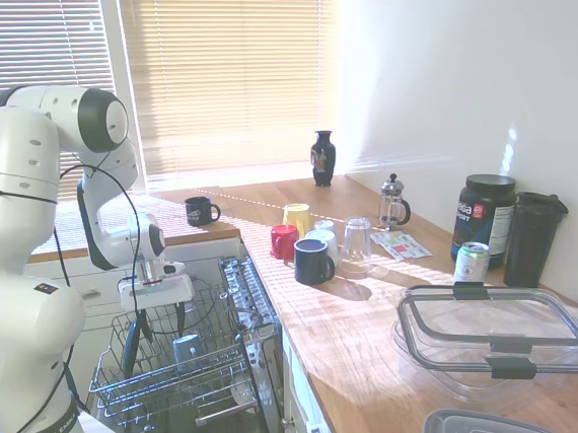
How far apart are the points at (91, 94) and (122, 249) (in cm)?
42.0
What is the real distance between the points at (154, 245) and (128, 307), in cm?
22.6
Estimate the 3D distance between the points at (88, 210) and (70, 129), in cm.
27.3
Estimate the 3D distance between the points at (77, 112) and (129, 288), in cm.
57.2
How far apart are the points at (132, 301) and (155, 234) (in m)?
0.23
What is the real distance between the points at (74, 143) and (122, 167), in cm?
15.6
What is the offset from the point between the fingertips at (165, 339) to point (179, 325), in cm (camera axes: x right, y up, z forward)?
4.2, 4.2, -1.4
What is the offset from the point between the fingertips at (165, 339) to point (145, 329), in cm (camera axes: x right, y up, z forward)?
-5.4, 3.0, -0.9
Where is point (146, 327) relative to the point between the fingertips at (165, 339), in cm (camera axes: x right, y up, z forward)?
-5.1, 3.6, -0.9
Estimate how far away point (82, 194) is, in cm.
84.8
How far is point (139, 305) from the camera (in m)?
1.09
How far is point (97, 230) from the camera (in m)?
0.92
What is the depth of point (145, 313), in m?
1.10
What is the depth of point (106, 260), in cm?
96.3
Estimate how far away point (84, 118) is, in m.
0.62
